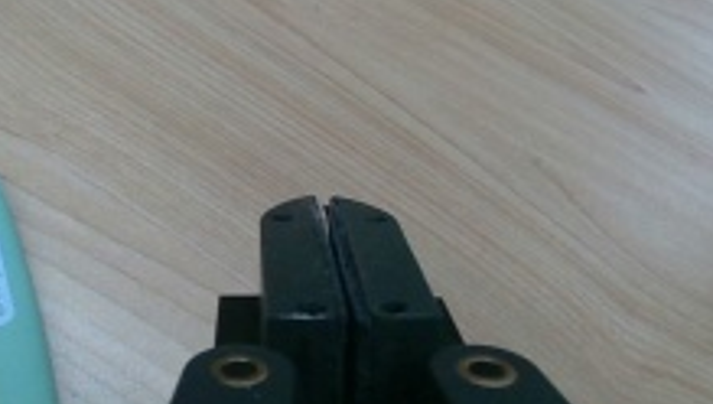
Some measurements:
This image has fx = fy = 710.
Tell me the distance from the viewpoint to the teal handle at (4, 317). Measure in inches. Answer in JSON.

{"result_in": 6.2}

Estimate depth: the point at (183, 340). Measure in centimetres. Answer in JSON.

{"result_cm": 17.6}

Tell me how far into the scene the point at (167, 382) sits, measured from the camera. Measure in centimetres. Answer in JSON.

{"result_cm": 17.0}

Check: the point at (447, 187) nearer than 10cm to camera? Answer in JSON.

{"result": false}

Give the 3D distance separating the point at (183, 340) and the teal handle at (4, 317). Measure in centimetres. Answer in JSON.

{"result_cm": 4.4}

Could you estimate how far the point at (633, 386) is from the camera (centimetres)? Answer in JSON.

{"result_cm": 21.0}

